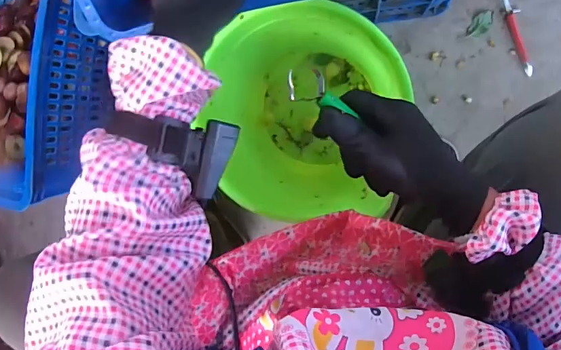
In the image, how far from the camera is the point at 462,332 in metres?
0.266

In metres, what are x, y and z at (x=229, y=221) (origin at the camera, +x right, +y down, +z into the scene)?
(-0.095, 0.086, 0.769)

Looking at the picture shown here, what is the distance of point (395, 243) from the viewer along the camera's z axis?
443 millimetres

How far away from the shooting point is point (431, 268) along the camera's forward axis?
345 millimetres

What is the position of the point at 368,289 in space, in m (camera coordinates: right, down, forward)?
(0.083, 0.108, 0.377)

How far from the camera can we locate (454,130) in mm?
679

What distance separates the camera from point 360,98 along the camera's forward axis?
1.090 feet

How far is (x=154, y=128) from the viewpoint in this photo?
1.044ft

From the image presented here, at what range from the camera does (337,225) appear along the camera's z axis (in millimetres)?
492

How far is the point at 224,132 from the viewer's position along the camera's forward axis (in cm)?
36.2

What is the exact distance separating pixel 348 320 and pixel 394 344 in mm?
39

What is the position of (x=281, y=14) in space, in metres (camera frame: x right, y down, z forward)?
(0.000, -0.198, 0.487)

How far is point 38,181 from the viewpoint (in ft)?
1.791

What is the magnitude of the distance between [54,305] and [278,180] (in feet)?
1.345
